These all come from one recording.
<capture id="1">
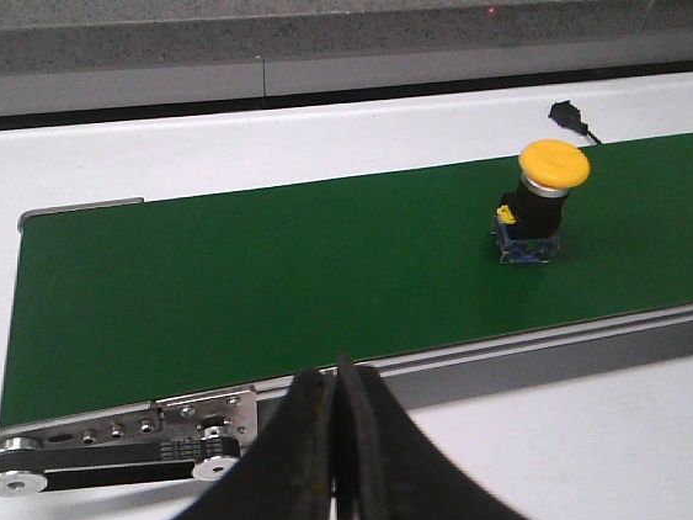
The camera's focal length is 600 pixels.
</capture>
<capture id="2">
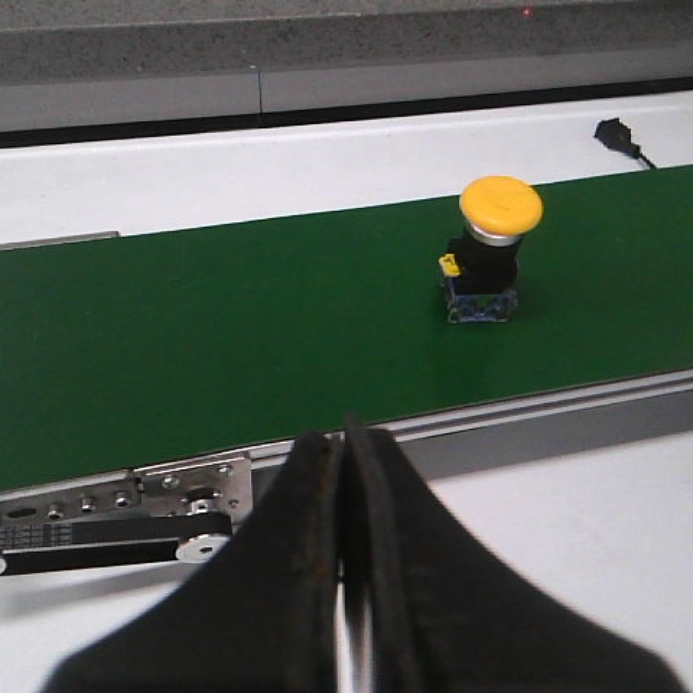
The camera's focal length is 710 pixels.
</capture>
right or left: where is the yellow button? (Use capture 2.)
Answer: right
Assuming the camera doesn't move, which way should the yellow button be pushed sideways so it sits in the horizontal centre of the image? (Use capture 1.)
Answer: left
